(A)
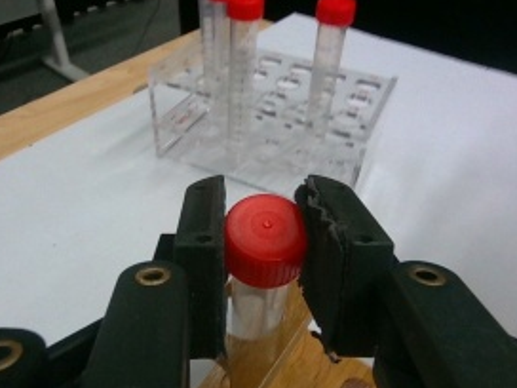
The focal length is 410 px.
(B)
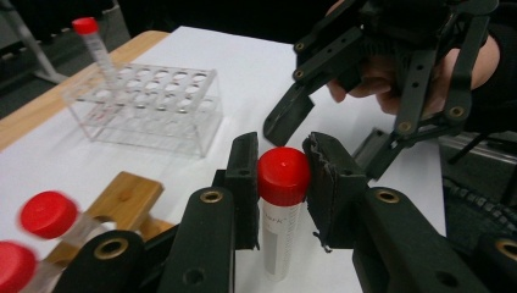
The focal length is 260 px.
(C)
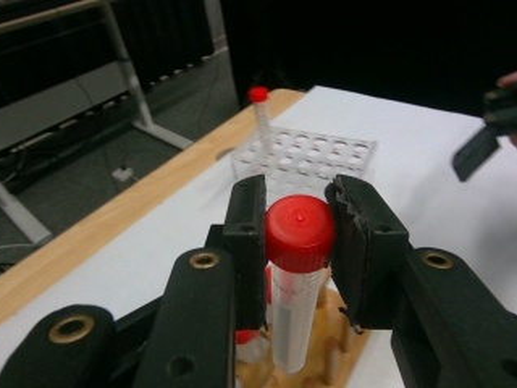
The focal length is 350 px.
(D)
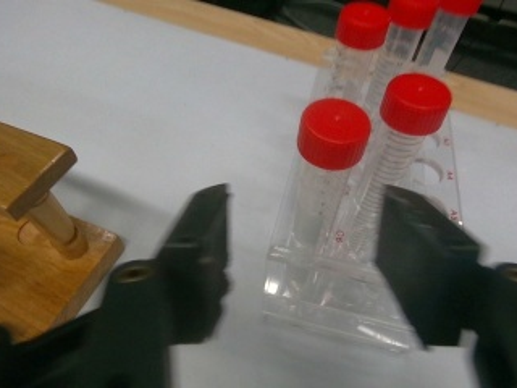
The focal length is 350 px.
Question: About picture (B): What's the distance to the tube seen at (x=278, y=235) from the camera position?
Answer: 0.109 m

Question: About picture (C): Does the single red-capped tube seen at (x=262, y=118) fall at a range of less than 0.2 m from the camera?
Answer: no

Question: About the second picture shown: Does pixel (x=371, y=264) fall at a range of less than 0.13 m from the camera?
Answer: yes

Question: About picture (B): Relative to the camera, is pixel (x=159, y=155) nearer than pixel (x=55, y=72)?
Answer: yes

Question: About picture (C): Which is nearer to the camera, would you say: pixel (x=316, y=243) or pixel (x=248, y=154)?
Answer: pixel (x=316, y=243)

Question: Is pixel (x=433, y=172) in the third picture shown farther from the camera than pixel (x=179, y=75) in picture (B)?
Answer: yes

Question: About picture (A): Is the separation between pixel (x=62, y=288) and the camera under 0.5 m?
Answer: yes

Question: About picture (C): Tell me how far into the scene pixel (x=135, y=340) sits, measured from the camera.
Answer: 0.067 m

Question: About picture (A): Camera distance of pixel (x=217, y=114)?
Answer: 0.283 m

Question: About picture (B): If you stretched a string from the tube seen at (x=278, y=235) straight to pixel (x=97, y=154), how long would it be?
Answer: 0.296 m

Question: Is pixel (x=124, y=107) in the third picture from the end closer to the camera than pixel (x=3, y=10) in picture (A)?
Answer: yes

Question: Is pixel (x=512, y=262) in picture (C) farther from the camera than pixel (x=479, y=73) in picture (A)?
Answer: no

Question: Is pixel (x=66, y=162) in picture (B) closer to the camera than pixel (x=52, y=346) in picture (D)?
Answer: no

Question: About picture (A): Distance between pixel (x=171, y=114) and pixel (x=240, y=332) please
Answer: 0.216 m

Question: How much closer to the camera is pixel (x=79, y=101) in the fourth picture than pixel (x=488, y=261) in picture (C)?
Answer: 0.046 m

